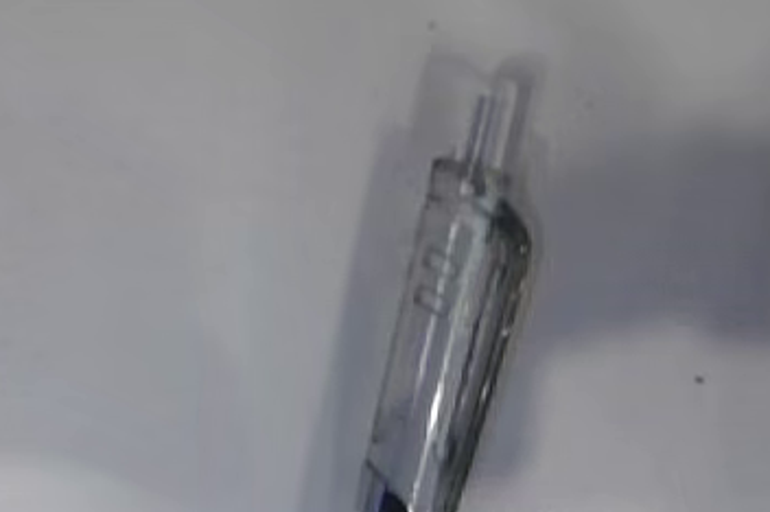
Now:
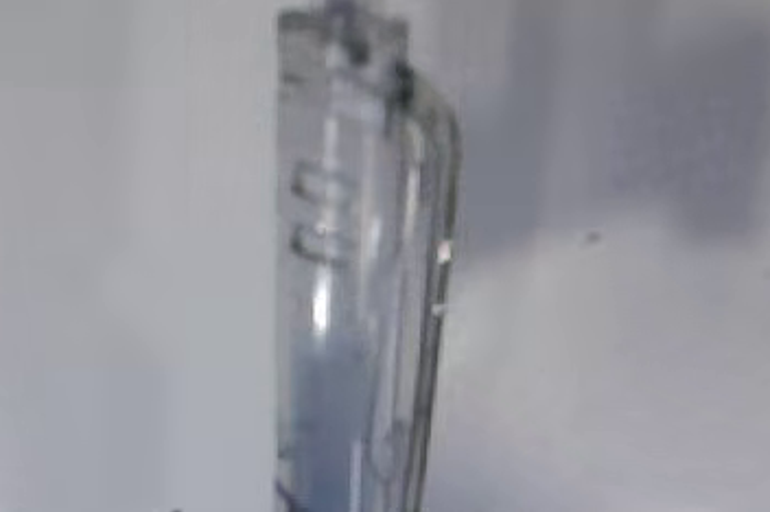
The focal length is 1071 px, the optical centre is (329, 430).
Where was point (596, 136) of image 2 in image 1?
[701, 286]
